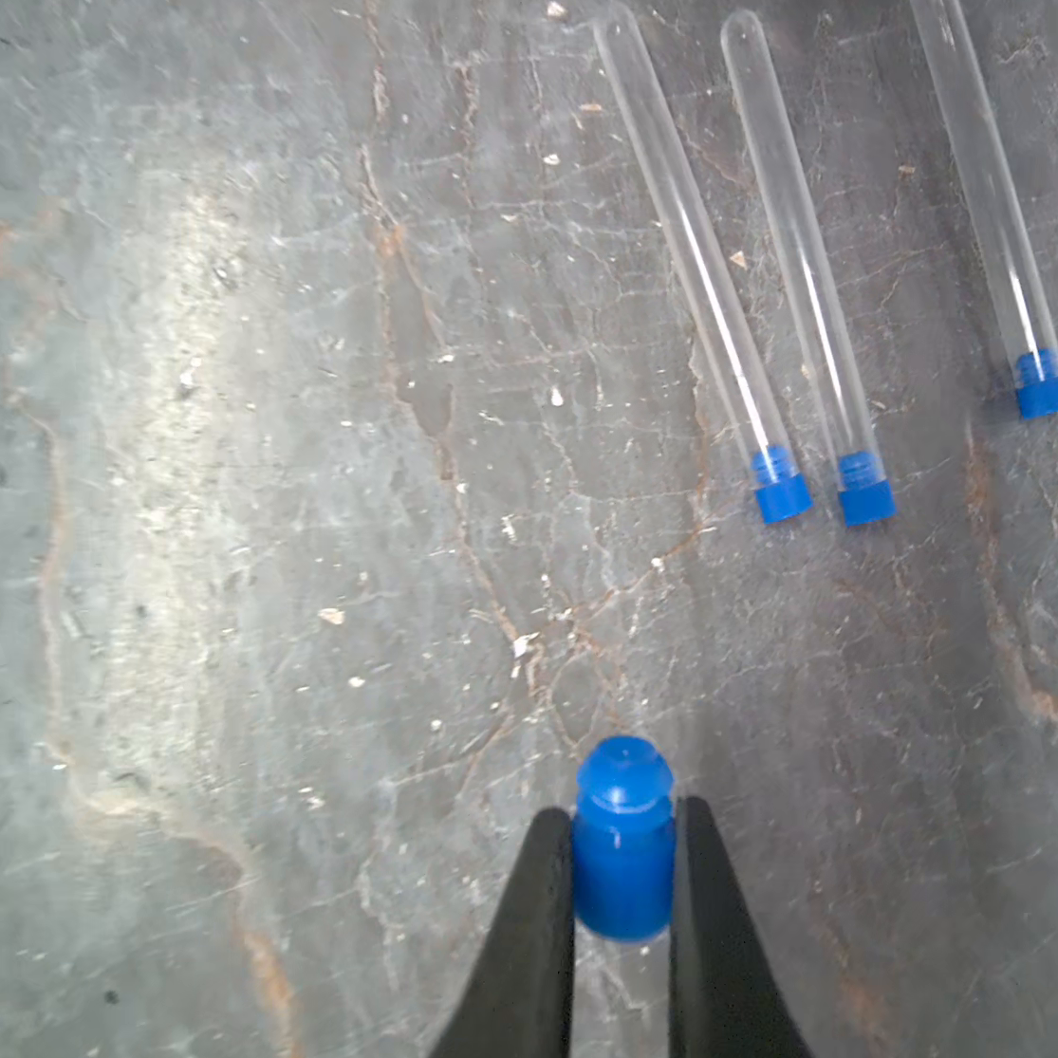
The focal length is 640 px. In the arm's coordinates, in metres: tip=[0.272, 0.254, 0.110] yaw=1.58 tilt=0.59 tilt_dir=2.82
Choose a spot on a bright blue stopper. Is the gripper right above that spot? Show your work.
Bright blue stopper: pixel (622, 847)
Going straight down, the gripper lands at: (611, 860)
Error right in the picture ≈ 0.000 m
Error up in the picture ≈ 0.005 m
Picture right, in the arm's axes = (cos(yaw), sin(yaw)) = (cos(1.58), sin(1.58)) = (-0.009, 1.000)
Picture up, in the arm's axes = (-sin(yaw), cos(yaw)) = (-1.000, -0.009)
Move = error right × picture right + error up × picture up = 0.000 × (-0.009, 1.000) + 0.005 × (-1.000, -0.009) = (-0.005, 0.000) m
Goal = tip + move = (0.272, 0.254) + (-0.005, 0.000) = (0.267, 0.254) m
Length of the move = √((-0.005)² + 0.000²) = 0.005 m
Lined up (within 0.02 m)? 0.005 < 0.02, so yes
